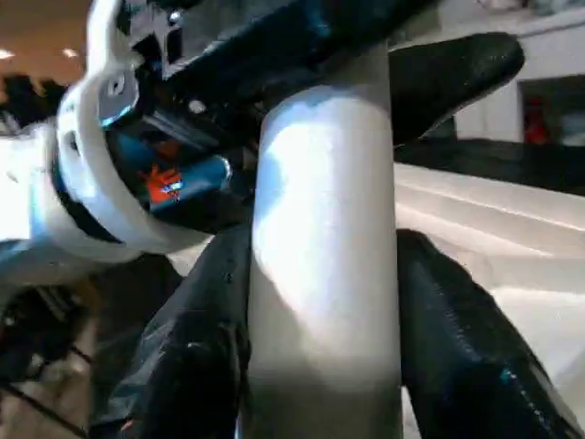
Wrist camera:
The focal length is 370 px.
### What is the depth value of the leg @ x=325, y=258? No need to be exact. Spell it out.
Eighty-four millimetres

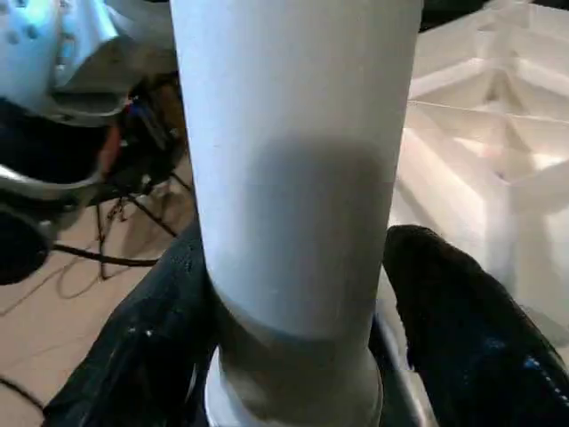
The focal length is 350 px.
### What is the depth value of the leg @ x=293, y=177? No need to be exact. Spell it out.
Fifty-seven millimetres

